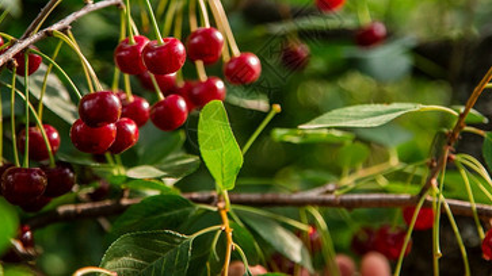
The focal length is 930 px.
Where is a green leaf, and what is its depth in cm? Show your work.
Pixel: (363, 115)
Opposite edges: (300, 126), (438, 107)
Size in pixels = √((438 − 300)² + (126 − 107)²) = 139 px
Actual size ≈ 6.2 cm
Distance = focal length × actual size / size in pixels = 930 × 6.2 / 139 = 41.5 cm
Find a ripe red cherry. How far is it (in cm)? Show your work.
Pixel: (23, 184)
Opposite edges: (2, 188), (46, 180)
Size in pixels = √((46 − 2)² + (188 − 180)²) = 45 px
Actual size ≈ 1.9 cm
Distance = focal length × actual size / size in pixels = 930 × 1.9 / 45 = 39.3 cm
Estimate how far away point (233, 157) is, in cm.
40.1
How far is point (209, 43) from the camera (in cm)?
42.7
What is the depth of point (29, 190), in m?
0.381
